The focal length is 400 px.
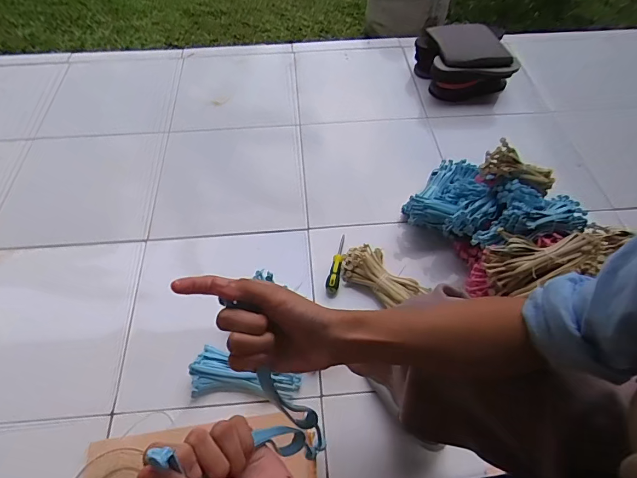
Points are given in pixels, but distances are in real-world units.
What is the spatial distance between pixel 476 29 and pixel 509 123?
0.996 ft

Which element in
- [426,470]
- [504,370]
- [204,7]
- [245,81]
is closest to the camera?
[504,370]

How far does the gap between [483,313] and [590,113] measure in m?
1.200

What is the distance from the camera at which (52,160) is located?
1161 mm

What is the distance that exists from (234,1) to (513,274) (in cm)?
193.4

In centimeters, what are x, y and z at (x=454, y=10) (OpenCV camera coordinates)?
(63.5, -106.4, 185.2)

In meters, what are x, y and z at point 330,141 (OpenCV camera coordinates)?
(0.038, -0.305, 1.243)

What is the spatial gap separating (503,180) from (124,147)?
3.452ft

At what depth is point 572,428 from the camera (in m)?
0.386

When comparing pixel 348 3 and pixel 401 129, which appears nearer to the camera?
pixel 401 129

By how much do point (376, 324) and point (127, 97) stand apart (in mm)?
1508

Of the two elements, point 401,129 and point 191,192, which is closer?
point 401,129

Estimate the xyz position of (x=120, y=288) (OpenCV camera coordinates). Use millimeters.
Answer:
(-470, 116, 944)

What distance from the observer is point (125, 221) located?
133.6 centimetres

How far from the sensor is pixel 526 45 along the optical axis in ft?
4.283

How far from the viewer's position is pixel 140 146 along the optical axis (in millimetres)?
1212

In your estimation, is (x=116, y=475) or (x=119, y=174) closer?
(x=116, y=475)

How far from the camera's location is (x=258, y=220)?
1.514m

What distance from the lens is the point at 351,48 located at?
4.469ft

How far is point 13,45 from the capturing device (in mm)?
1759

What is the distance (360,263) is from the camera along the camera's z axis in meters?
0.865

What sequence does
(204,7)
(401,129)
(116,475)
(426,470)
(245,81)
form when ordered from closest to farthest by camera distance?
(116,475), (426,470), (401,129), (245,81), (204,7)

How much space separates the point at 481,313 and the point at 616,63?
1329mm
